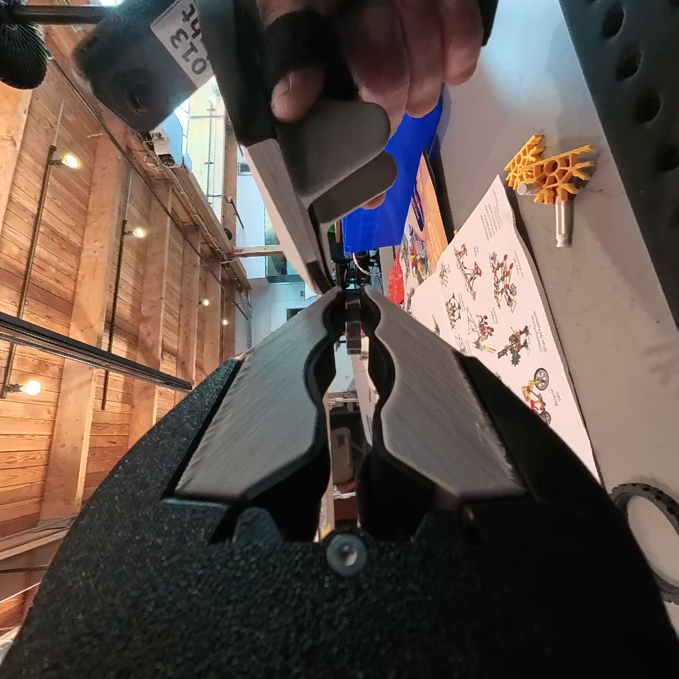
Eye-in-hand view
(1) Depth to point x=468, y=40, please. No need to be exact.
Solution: Looking through the camera, point x=468, y=40 is about 0.15 metres away.
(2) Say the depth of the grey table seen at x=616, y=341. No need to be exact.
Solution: Seen from the camera, the grey table seen at x=616, y=341 lies at a depth of 0.17 metres.
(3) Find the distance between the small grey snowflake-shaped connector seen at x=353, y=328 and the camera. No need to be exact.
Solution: The image puts the small grey snowflake-shaped connector seen at x=353, y=328 at a depth of 0.13 metres.
